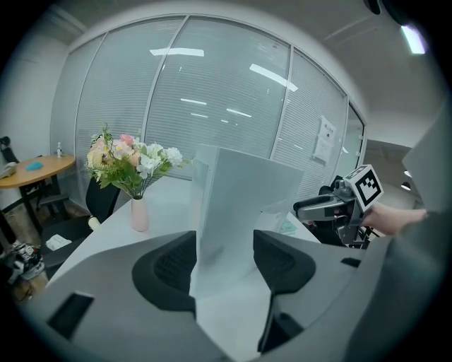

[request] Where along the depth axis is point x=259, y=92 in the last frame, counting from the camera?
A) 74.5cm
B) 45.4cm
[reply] A)
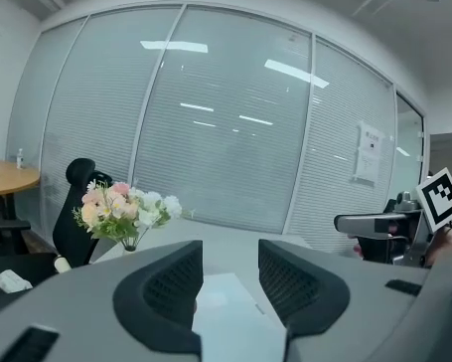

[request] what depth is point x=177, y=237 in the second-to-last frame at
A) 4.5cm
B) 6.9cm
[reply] B)
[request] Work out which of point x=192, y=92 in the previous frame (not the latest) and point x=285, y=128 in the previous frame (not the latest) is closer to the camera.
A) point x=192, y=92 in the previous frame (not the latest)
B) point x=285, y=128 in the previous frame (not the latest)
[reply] A)
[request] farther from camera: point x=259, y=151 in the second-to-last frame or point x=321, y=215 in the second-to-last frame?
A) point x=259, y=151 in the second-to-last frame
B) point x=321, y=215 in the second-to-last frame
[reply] A)
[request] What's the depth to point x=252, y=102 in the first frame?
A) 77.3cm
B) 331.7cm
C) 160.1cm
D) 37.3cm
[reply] A)
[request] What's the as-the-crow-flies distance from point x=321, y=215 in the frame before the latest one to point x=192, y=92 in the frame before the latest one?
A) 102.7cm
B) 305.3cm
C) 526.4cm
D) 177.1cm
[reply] A)
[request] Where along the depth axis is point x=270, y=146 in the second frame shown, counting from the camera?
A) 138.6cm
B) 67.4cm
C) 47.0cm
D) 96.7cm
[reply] D)
